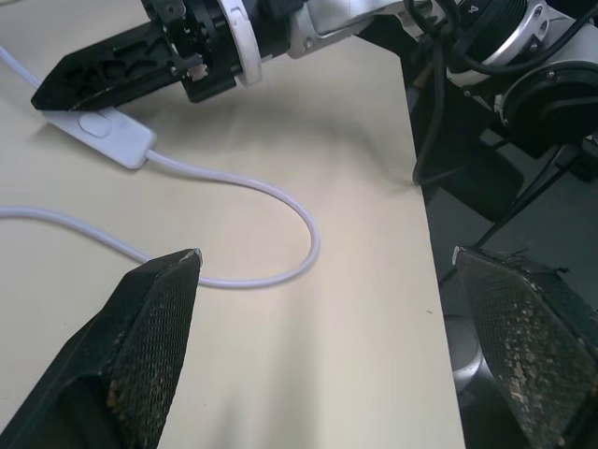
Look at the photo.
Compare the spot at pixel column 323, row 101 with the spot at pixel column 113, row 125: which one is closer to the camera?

The spot at pixel column 113, row 125

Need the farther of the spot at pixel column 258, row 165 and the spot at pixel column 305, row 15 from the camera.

The spot at pixel column 258, row 165

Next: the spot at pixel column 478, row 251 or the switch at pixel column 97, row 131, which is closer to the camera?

The spot at pixel column 478, row 251

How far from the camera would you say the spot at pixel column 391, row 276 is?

0.228 metres

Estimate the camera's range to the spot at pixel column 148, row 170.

0.216 metres

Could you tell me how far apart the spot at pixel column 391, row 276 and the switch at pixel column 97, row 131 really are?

0.188 metres

